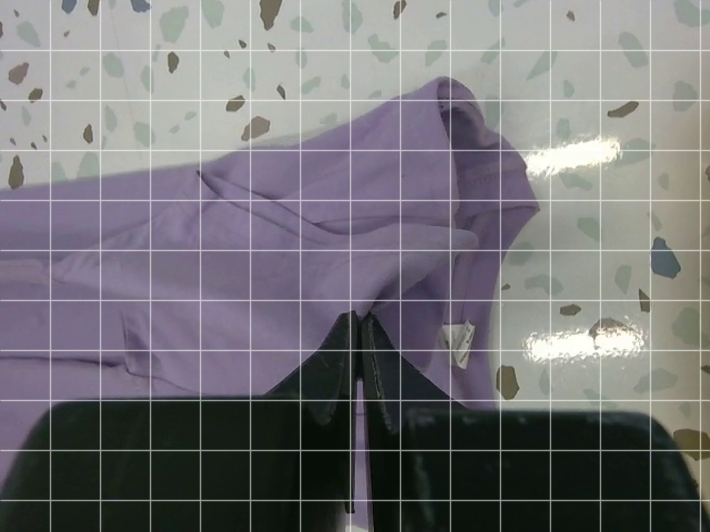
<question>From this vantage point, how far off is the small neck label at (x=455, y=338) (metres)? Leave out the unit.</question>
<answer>0.243</answer>
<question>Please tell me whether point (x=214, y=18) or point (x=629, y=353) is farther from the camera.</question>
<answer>point (x=214, y=18)</answer>
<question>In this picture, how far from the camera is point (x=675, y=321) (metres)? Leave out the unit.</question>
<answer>0.222</answer>
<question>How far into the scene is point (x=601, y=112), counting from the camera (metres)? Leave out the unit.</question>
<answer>0.218</answer>
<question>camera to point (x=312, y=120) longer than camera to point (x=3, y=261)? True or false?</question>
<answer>false</answer>
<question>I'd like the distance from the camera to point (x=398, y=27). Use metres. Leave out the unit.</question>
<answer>0.237</answer>
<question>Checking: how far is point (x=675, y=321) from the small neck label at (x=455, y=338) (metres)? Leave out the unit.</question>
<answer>0.112</answer>
